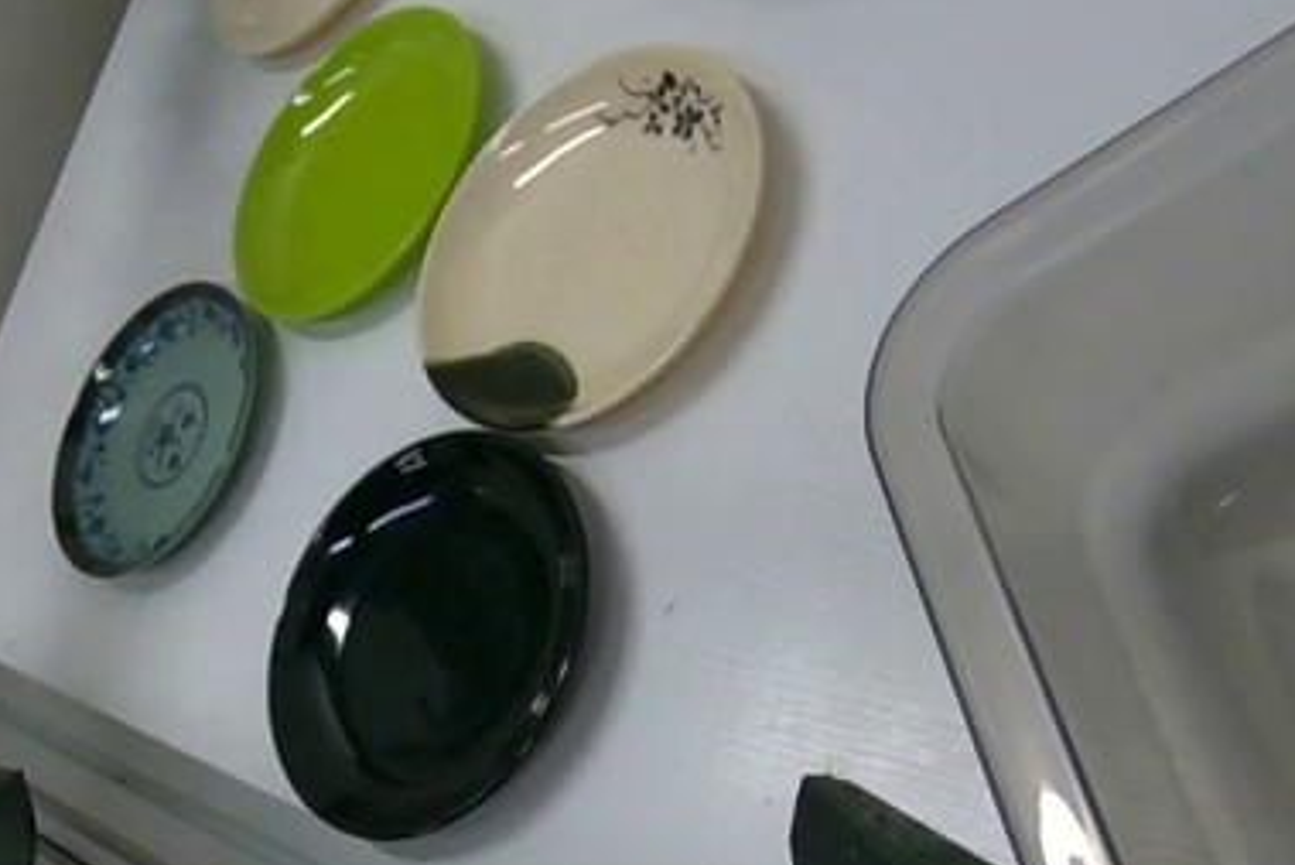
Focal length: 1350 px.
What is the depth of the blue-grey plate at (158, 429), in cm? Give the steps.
Actual size ~ 15.0 cm
Opposite edges: (87, 573), (228, 291)
Apparent size = sqrt((228 - 87)**2 + (573 - 291)**2) = 315 px
Depth = focal length * actual size / apparent size = 1350 * 15.0 / 315 = 64.3 cm
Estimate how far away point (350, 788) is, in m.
0.479
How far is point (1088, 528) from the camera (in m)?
0.330
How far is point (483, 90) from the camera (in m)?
0.560
